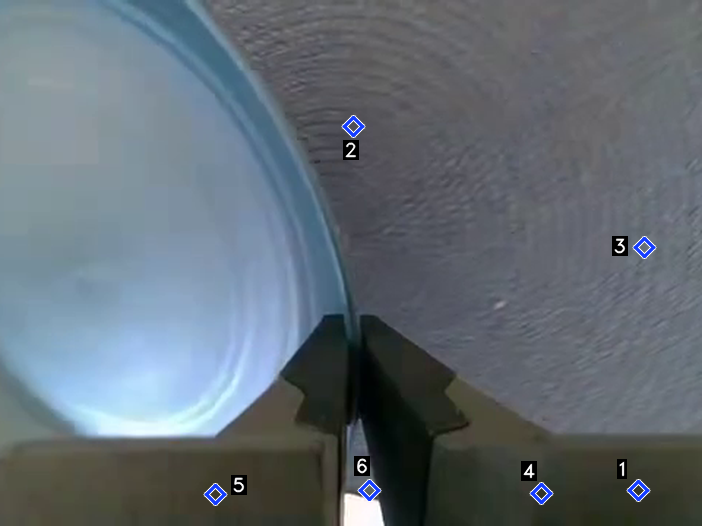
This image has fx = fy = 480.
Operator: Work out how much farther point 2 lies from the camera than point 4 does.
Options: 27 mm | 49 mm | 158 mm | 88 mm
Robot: 158 mm
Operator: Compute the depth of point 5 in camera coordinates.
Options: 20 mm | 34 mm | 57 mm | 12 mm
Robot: 34 mm
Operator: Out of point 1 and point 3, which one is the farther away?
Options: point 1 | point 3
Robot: point 3
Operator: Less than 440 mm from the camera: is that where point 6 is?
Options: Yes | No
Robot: Yes
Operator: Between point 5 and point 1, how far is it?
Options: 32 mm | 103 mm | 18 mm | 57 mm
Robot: 32 mm
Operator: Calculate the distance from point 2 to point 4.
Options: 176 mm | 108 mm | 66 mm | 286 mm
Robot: 176 mm
